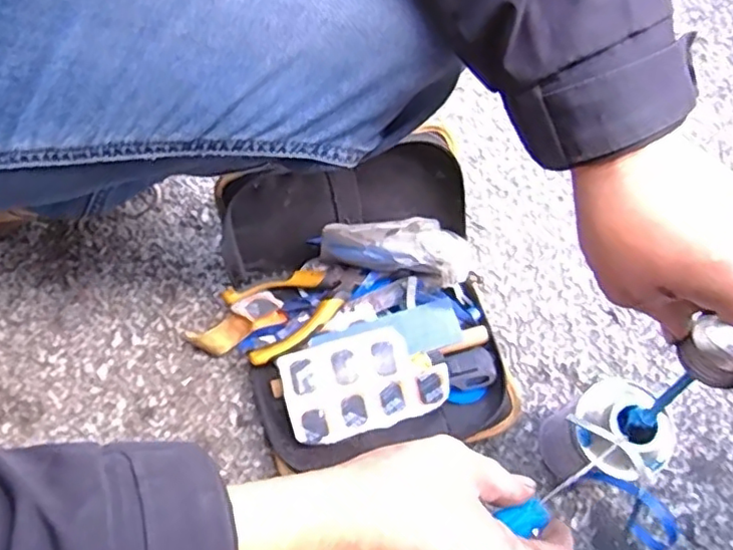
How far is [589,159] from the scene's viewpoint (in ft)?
0.910

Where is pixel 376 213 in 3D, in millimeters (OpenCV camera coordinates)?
(8, -52, 529)

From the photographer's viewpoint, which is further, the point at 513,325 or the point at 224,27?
the point at 513,325

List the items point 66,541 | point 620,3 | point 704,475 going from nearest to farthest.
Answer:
point 66,541 → point 620,3 → point 704,475

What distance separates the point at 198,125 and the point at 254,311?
0.748 ft

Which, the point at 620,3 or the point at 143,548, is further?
the point at 620,3

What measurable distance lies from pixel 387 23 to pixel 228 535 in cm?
22.4

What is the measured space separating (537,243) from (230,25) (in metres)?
0.378

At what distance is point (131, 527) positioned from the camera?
21.9 cm

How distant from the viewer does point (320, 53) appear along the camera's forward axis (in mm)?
288

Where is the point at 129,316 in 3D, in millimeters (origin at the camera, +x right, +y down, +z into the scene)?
(-205, 36, 541)

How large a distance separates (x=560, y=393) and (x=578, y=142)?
306 mm

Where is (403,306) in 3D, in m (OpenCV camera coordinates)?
(0.031, 0.026, 0.523)

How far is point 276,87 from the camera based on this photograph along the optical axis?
0.296 meters

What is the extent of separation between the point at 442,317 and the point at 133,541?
337 millimetres

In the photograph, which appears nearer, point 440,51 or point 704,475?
point 440,51

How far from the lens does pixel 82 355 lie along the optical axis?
0.528 metres

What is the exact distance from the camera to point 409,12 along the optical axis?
0.927 ft

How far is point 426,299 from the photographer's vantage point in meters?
0.525

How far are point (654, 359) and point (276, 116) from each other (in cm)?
39.9

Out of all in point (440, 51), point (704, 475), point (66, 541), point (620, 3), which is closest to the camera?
point (66, 541)

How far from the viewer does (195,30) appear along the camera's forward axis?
28.6 centimetres

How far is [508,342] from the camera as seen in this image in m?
0.544
